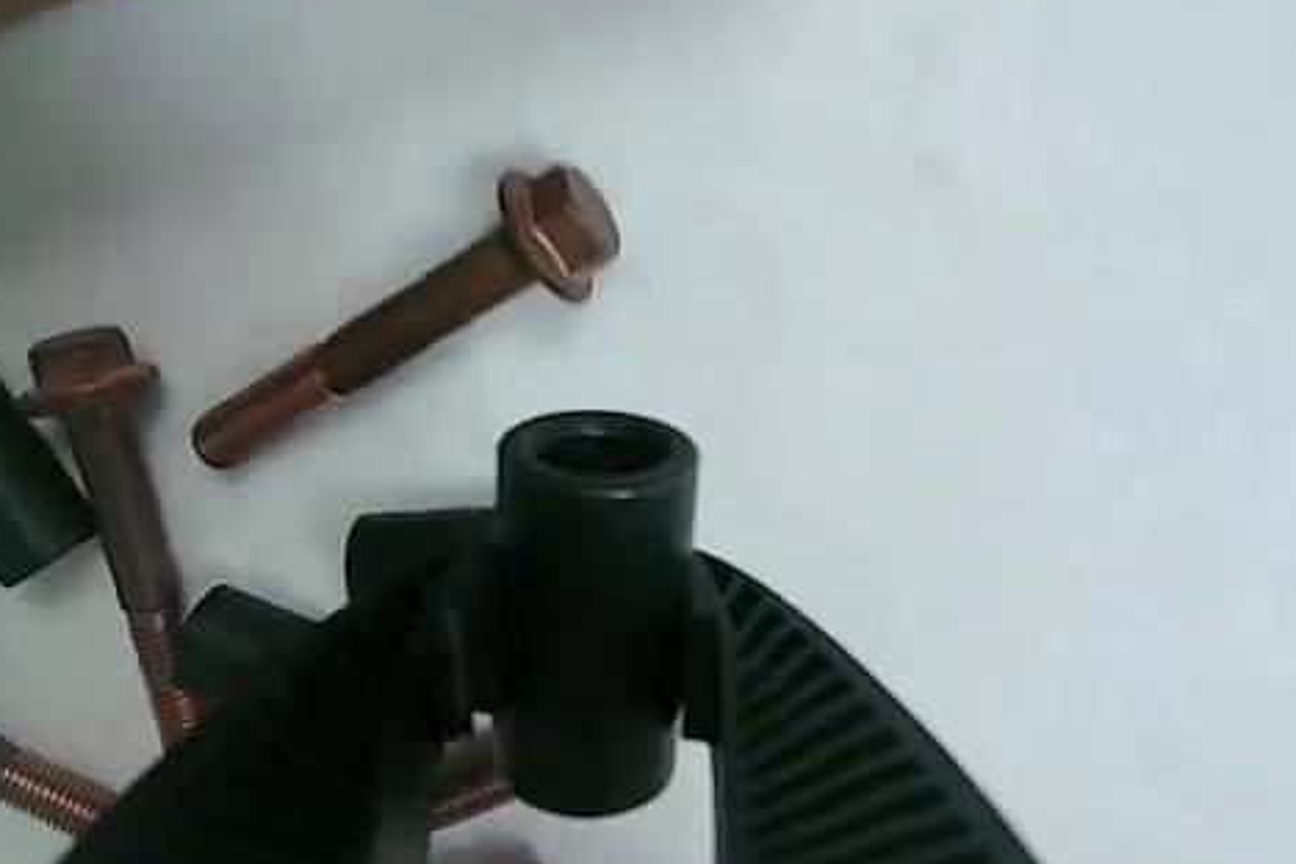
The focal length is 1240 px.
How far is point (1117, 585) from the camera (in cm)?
17.9
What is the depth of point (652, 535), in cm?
12.4
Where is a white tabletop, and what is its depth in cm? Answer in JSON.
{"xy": [1158, 162], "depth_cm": 16.2}
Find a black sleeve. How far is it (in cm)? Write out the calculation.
Location: (599, 580)
Endpoints: (596, 414), (596, 815)
Size in pixels = 815 - 414 = 401 px
Real size ~ 4.3 cm
Distance from the camera = focal length * real size / size in pixels = 1240 * 4.3 / 401 = 13.3 cm
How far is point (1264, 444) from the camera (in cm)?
17.1
